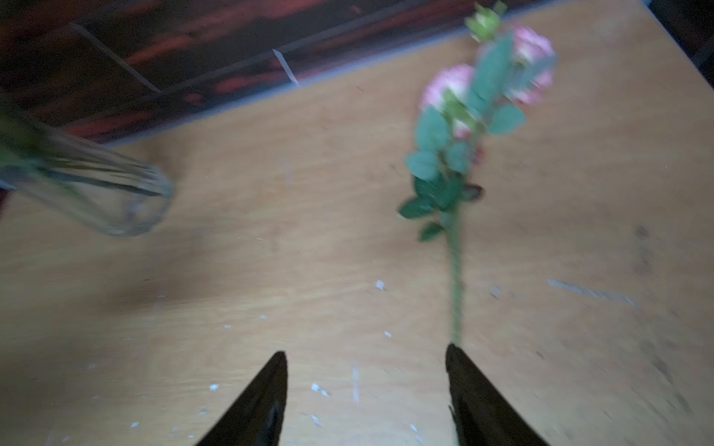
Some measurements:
If only the left half of the picture were blacked out, would the vase located at 108,189 be mostly blacked out too?
a: no b: yes
b: yes

If a gradient fades the image to black at its top edge, which of the vase located at 108,189 or the pink rose located at 452,79 would be dimmed more?
a: the vase b: the pink rose
b: the pink rose

Measuring in pixels up from the bottom edge of the photo, is the vase located at 108,189 at a greater height than the pink rose located at 452,79?
a: no b: yes
a: no

Is the vase located at 108,189's pixel column index in the image lower than the pink rose located at 452,79's?
a: no b: yes
b: yes

If this image were rotated 180 degrees, which side of the gripper would the pink rose located at 452,79 be on, right or left?
a: left b: right
a: left

